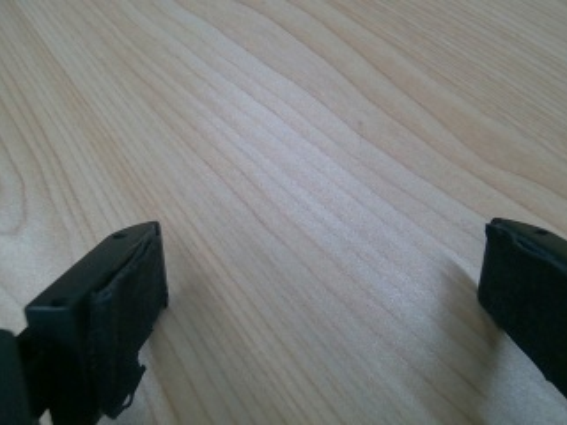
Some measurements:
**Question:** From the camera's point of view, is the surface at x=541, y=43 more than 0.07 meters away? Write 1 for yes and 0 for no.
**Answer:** 1

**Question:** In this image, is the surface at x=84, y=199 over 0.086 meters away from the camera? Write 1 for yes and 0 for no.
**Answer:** 1

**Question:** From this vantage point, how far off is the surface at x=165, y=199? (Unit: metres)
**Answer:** 0.115 meters

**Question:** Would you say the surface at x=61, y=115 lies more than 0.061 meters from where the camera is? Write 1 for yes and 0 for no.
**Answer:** 1

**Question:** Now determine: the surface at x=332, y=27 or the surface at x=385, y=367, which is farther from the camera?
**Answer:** the surface at x=332, y=27

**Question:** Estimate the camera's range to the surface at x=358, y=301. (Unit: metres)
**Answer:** 0.100 meters

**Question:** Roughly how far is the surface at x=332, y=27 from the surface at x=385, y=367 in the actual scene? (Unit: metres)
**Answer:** 0.126 meters

